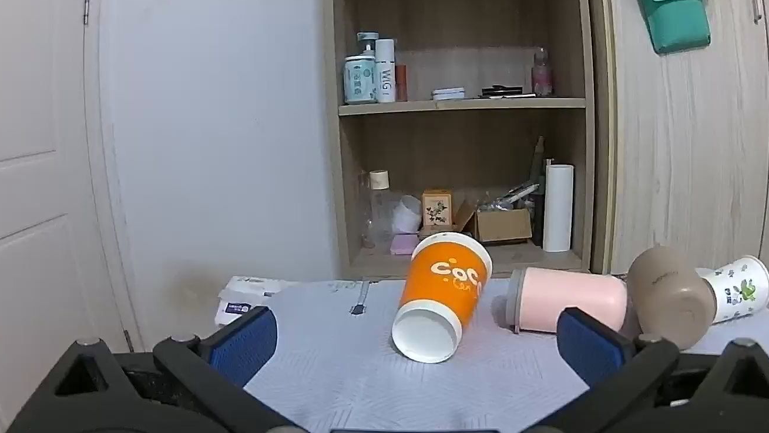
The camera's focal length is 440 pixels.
(1) If a scanner bar swept this photo starting at its right side, which would it pass over later, the tan cup at (675,306) or the orange paper cup at (450,268)?
Solution: the orange paper cup
(2) Seen from the camera, in which direction would pushing the orange paper cup at (450,268) sideways first bring it nearer to the tan cup at (675,306): right or left?
Solution: right
